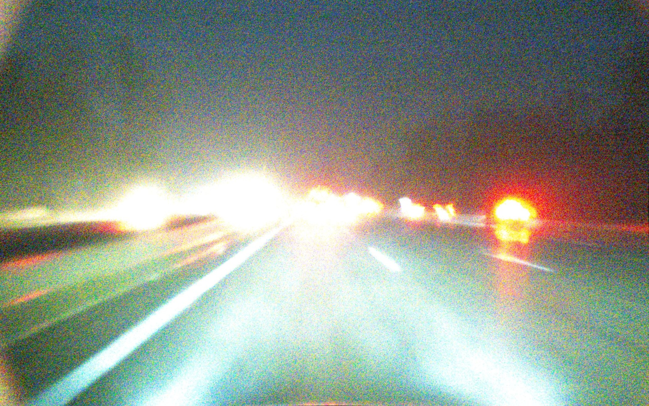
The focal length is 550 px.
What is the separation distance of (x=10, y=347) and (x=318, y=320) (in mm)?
3495

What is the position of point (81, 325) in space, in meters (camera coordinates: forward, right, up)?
(6.90, -3.14, -1.52)

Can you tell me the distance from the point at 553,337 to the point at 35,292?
19.9 feet

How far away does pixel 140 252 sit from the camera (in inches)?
407

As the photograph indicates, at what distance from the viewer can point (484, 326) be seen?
23.2 ft

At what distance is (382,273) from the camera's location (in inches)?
473

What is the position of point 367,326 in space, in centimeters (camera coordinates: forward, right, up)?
(686, 47, -152)

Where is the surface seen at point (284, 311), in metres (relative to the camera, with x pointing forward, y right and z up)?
(7.79, -0.64, -1.53)

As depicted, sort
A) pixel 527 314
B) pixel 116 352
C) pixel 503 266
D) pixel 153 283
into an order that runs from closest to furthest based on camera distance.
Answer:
1. pixel 116 352
2. pixel 527 314
3. pixel 153 283
4. pixel 503 266

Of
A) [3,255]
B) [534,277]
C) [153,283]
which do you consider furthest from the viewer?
[534,277]

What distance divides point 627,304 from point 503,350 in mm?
3927

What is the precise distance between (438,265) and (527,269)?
208cm

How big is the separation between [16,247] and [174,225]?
10824mm

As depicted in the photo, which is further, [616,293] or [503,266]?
[503,266]

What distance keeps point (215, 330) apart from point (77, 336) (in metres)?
1.55

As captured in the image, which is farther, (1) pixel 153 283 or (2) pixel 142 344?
(1) pixel 153 283

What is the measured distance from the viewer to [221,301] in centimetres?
859

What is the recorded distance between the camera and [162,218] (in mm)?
18306

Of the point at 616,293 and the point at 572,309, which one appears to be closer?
the point at 572,309

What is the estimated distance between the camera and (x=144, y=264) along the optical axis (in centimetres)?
1059

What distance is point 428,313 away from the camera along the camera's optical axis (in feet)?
25.3

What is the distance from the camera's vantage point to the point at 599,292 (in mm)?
9685

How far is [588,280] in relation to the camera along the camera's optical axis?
442 inches
